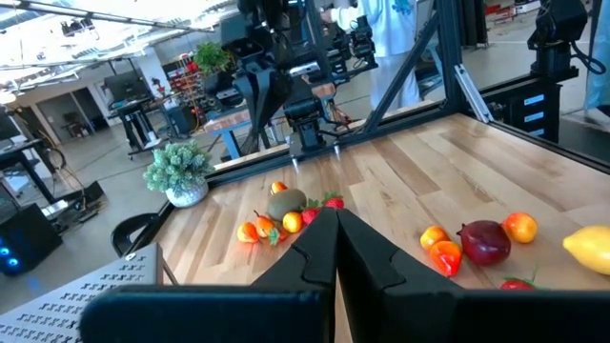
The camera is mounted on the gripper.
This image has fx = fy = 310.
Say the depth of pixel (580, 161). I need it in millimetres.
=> I'd say 440 millimetres.
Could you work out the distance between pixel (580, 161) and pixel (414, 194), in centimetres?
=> Looks like 23.6 centimetres.
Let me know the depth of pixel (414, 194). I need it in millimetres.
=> Around 495 millimetres.
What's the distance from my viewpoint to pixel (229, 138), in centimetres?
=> About 186.2 centimetres from the camera.
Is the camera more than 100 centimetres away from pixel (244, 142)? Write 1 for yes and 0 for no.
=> 1
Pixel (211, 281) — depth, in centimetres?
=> That's 45.3 centimetres.
